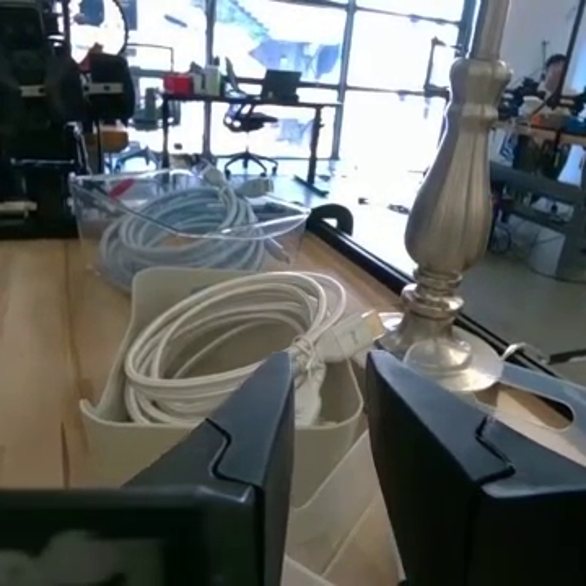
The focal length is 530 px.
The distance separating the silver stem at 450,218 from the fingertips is 27.9 cm.
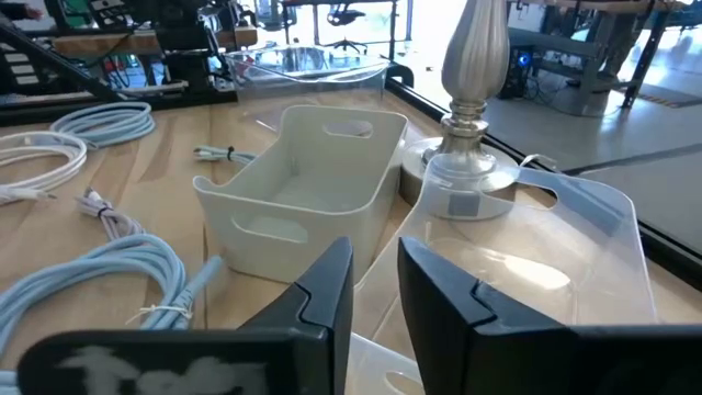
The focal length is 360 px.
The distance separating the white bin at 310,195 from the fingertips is 28.7 cm.
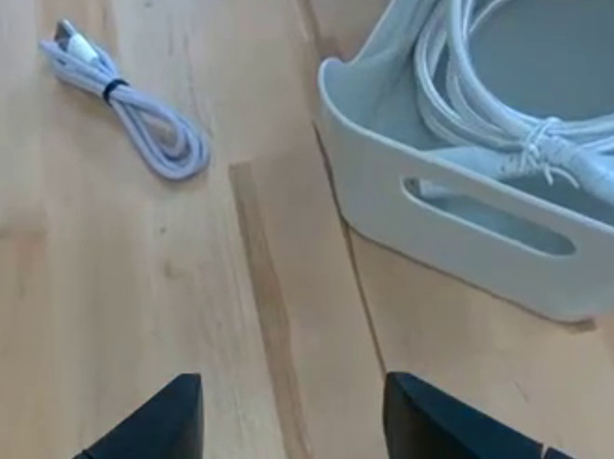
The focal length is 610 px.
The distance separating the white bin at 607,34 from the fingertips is 28.0 cm.
